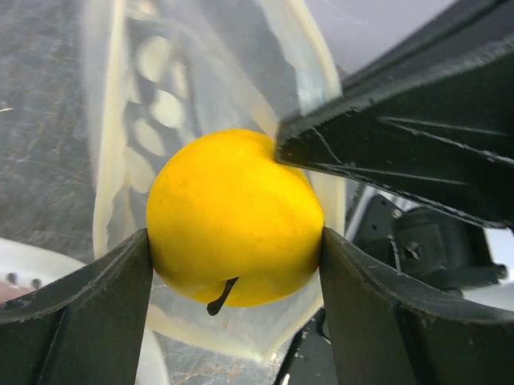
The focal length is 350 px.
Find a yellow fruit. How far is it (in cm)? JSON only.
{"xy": [234, 213], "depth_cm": 12.2}
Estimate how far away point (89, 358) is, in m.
0.081
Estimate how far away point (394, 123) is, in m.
0.106
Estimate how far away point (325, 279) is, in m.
0.133
